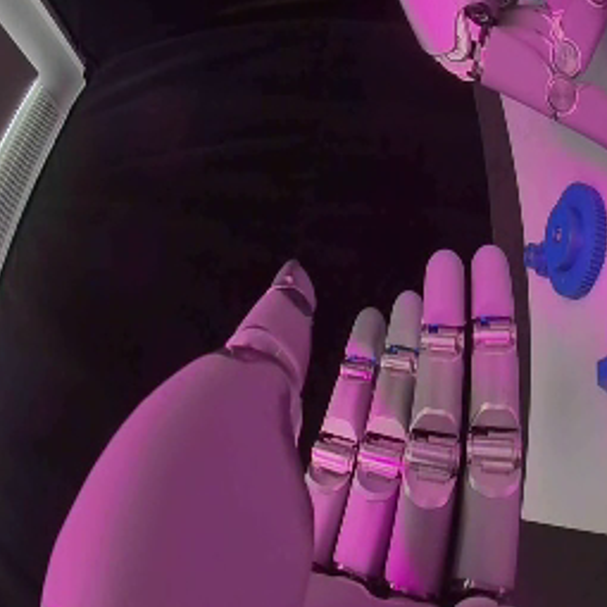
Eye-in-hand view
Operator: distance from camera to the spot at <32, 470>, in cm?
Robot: Approximately 67.1 cm.
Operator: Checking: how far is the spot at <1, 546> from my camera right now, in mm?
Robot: Approximately 595 mm.
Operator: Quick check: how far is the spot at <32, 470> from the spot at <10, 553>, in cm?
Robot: Approximately 24.2 cm.
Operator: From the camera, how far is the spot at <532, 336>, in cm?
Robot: Approximately 23.1 cm.
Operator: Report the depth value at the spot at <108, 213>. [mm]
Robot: Approximately 924 mm.
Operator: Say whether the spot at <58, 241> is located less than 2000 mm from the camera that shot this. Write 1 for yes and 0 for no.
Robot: 1
